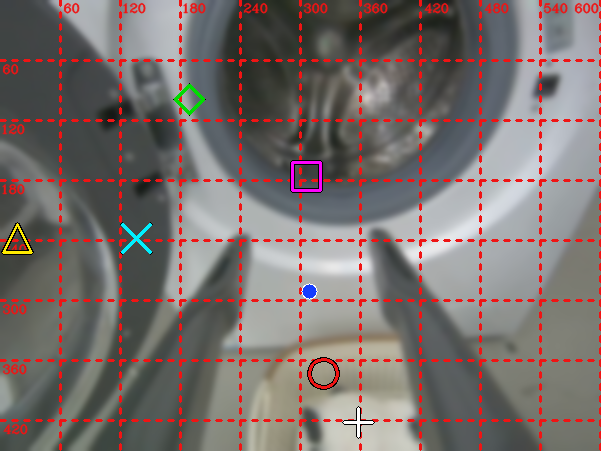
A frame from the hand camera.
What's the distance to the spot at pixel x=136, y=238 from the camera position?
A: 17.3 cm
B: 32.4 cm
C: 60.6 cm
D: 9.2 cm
B
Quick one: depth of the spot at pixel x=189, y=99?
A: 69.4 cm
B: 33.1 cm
B
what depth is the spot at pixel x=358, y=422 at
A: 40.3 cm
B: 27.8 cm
A
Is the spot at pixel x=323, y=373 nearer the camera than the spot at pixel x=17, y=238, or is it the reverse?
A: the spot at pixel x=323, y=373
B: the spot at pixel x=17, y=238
B
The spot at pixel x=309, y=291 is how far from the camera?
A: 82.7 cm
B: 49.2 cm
B
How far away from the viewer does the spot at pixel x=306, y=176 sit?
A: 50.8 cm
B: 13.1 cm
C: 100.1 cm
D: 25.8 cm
A
